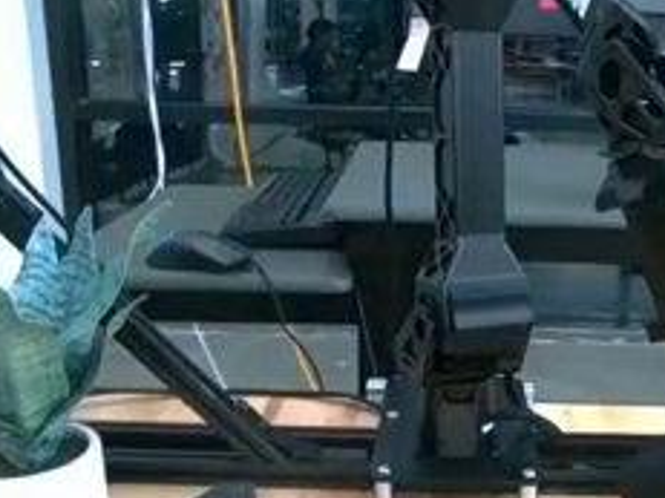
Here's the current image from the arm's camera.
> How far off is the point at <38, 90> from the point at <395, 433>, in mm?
3258 millimeters
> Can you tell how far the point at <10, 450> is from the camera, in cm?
59.3 centimeters
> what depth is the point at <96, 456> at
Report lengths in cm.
61.2 centimeters
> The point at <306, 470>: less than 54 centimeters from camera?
nope
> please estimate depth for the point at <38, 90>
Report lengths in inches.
145.4 inches
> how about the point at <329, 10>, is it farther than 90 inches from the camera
yep
